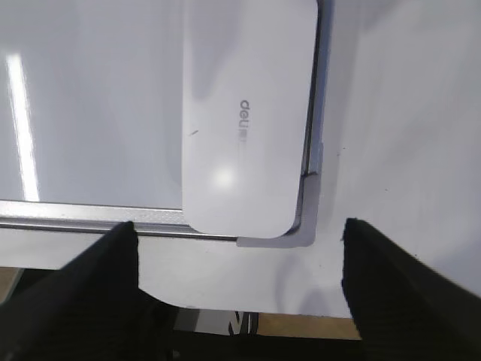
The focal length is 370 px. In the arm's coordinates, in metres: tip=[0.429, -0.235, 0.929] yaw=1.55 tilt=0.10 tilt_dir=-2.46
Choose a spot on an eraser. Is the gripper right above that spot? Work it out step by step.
Eraser: pixel (248, 113)
Going straight down, the gripper lands at: (245, 168)
Gap right in the picture ≈ 0.001 m
Gap up in the picture ≈ 0.028 m
Picture right, in the arm's axes = (cos(yaw), sin(yaw)) = (cos(1.55), sin(1.55)) = (0.021, 1.000)
Picture up, in the arm's axes = (-sin(yaw), cos(yaw)) = (-1.000, 0.021)
Move = gap right · picture right + gap up · picture up = 0.001 · (0.021, 1.000) + 0.028 · (-1.000, 0.021) = (-0.028, 0.002) m
New position = tip + move = (0.429, -0.235) + (-0.028, 0.002) = (0.401, -0.233) m
Distance to move = √((-0.028)² + 0.002²) = 0.028 m
Lined up (within 0.02 m)? 0.028 ≥ 0.02, so no
